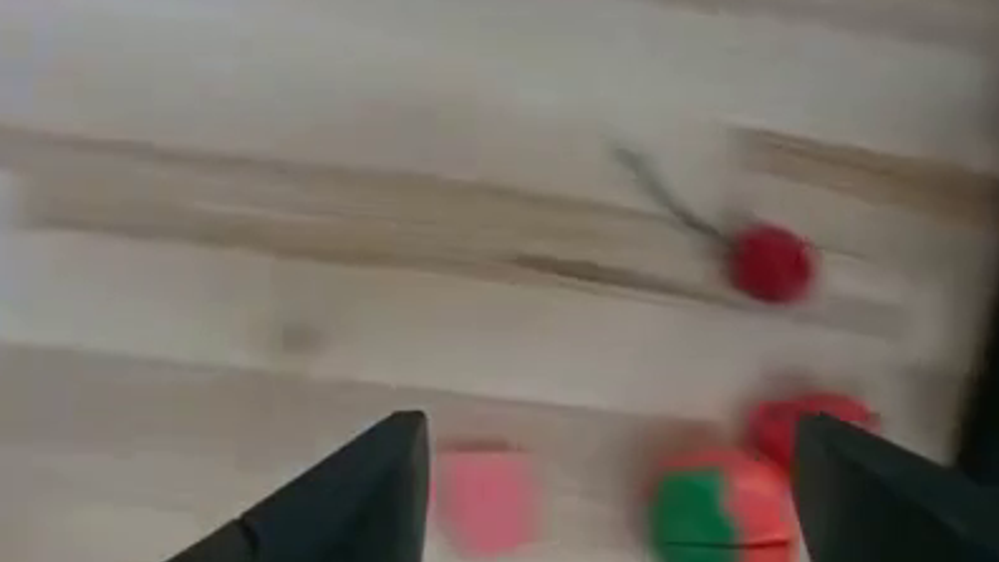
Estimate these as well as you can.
If you reflected this image in a mirror held along its bottom edge, would the reflection show the small pink cube at (488, 507) to the left or right of the red cherry at (773, 255)?
(A) left
(B) right

(A)

If the small pink cube at (488, 507) and the red cherry at (773, 255) were swept leftward together in the camera's view, which of the small pink cube at (488, 507) or the red cherry at (773, 255) would be at the back, liable to be bumped from behind?
(A) the red cherry
(B) the small pink cube

(A)

